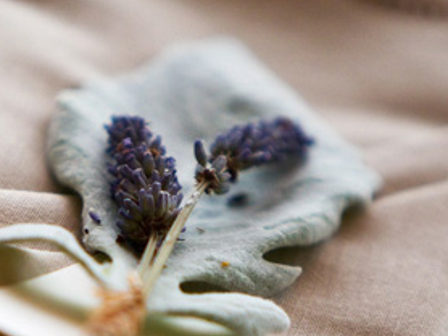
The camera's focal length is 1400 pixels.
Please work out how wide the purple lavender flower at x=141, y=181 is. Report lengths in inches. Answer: 0.4 inches, roughly.
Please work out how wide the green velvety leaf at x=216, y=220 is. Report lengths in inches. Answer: 2.0 inches, roughly.
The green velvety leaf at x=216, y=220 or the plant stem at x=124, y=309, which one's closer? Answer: It's the plant stem.
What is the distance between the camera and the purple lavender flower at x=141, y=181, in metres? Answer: 0.225 metres, roughly.
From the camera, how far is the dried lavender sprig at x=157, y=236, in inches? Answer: About 8.8 inches from the camera.
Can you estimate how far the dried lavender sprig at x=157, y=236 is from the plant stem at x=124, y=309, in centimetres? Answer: approx 2.3 centimetres
